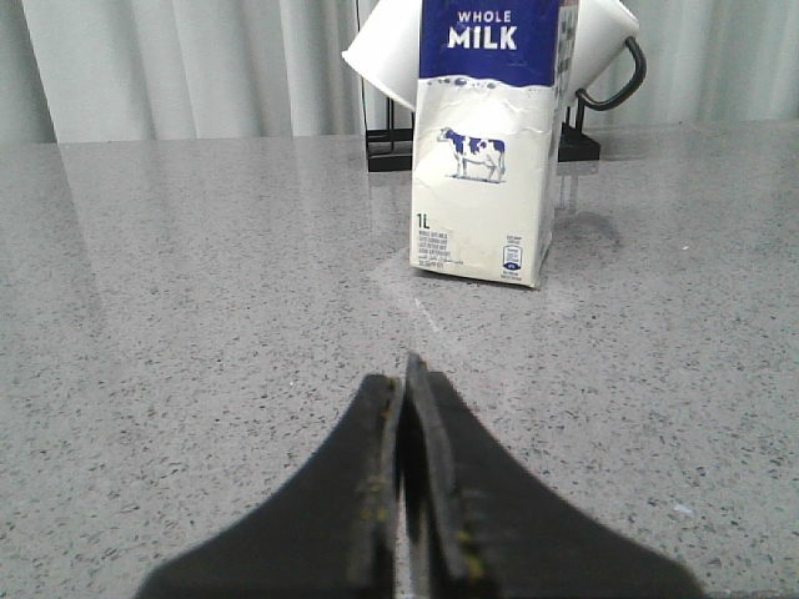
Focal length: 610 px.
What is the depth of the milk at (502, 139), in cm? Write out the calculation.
Physical size ≈ 7.4 cm
Edges: (414, 134), (556, 143)
Apparent size = √((556 - 414)² + (143 - 134)²) = 142 px
Depth = focal length · physical size / apparent size = 610 · 7.4 / 142 = 31.8 cm
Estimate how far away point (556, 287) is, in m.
0.34
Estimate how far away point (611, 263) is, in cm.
37.3
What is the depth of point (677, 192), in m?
0.49
